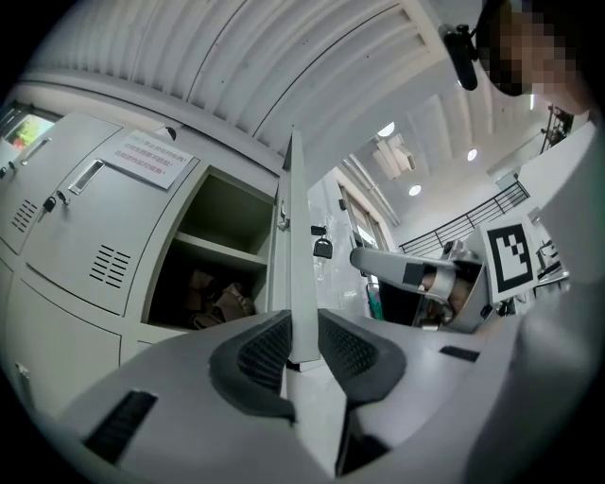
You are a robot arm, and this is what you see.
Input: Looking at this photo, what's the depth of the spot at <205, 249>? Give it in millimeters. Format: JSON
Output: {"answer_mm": 323}
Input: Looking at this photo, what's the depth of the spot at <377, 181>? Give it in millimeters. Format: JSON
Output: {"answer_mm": 4051}
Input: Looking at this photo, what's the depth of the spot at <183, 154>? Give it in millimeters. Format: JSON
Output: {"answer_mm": 293}
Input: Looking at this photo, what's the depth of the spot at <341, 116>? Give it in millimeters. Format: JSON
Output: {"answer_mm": 978}
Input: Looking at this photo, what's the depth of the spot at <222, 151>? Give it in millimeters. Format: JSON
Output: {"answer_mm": 997}
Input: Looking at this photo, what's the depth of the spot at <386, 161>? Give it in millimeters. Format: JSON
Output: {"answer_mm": 3456}
